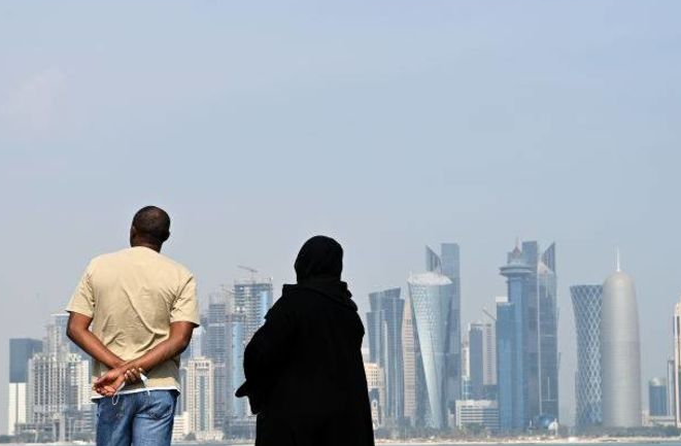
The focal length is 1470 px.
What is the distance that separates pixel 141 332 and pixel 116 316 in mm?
154

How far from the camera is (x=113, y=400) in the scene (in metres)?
7.61

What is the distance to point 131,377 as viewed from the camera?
24.8 ft

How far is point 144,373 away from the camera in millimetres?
7602

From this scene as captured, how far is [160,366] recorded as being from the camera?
25.1 ft

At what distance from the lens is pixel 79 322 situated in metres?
7.79

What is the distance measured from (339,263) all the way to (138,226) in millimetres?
1102

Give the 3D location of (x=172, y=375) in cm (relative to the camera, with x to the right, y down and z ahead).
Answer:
(-89, 81, 772)

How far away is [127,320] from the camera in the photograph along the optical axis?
25.3ft

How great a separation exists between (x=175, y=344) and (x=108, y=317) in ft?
1.32

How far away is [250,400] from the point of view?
773 cm

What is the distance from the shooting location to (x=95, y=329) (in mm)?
7741

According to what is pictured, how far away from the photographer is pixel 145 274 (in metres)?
7.71

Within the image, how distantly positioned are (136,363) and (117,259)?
594 millimetres

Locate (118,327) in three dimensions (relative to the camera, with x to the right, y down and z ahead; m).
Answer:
(-1.17, 0.55, 7.70)

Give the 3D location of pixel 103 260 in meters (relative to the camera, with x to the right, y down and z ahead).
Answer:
(-1.26, 0.20, 7.79)
